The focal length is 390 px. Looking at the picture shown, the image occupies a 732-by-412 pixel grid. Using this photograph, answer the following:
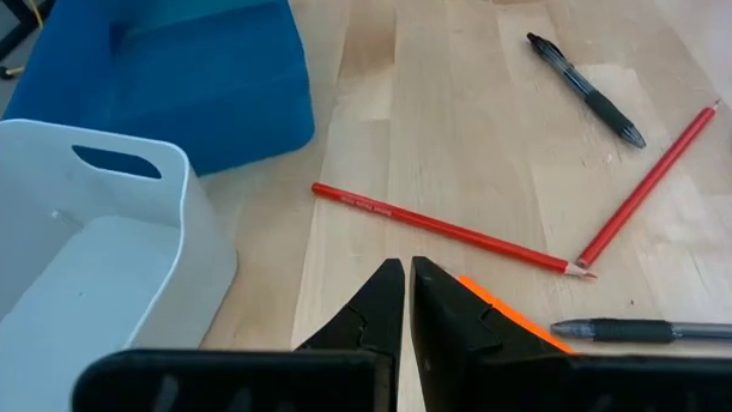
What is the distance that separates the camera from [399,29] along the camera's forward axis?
365 millimetres

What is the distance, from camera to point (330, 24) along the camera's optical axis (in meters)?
0.38

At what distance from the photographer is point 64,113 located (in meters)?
0.28

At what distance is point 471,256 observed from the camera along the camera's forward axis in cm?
22.2

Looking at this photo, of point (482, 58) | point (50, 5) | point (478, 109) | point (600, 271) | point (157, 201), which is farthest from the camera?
point (50, 5)

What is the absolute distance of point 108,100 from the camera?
0.34 metres

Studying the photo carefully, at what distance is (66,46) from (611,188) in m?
0.42

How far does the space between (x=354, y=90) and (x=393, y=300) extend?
270mm

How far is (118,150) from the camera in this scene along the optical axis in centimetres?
20.0

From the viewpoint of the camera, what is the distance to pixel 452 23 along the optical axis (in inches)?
14.24

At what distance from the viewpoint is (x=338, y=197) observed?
0.25 metres

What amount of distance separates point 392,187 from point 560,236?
4.16 inches

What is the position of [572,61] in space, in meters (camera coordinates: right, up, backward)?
(0.167, 0.117, -0.311)

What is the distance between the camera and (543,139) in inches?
10.51

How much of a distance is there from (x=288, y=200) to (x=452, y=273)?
11.7 cm

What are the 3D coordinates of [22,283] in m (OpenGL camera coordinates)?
(-0.209, -0.047, -0.236)

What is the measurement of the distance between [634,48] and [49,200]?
0.44 meters

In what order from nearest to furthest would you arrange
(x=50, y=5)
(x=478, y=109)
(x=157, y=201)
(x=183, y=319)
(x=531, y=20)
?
(x=183, y=319)
(x=157, y=201)
(x=478, y=109)
(x=531, y=20)
(x=50, y=5)

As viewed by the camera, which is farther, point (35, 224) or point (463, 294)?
point (35, 224)

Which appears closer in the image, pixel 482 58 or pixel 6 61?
pixel 482 58

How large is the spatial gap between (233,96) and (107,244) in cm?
12.9

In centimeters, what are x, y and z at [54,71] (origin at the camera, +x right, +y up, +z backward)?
(-23.0, 10.0, -28.7)
